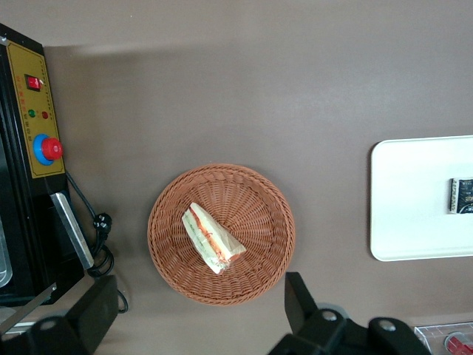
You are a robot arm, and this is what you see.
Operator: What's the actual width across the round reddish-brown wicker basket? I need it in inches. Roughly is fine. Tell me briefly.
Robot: Close to 11 inches.
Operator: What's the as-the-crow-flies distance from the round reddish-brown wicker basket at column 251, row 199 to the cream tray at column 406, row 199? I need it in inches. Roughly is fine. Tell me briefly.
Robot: Best guess: 13 inches.
